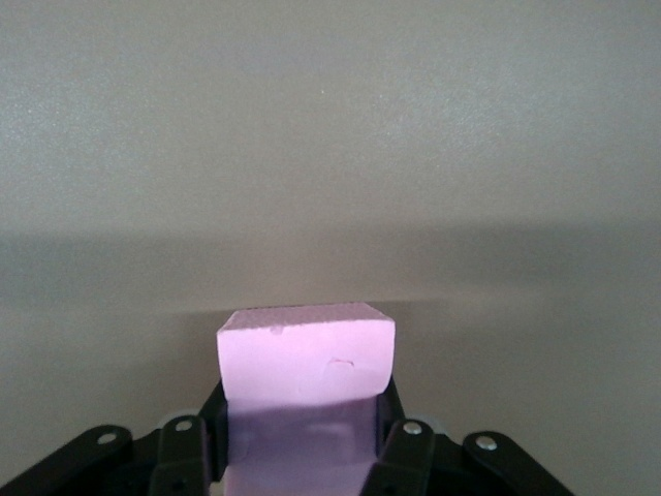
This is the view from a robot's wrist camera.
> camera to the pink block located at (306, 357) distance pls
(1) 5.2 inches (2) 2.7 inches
1
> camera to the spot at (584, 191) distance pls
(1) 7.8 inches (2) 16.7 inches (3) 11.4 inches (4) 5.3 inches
1
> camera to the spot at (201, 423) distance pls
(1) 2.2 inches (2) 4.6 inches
2
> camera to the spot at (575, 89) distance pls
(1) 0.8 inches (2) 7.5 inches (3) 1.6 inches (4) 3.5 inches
2
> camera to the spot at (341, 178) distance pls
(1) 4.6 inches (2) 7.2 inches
2
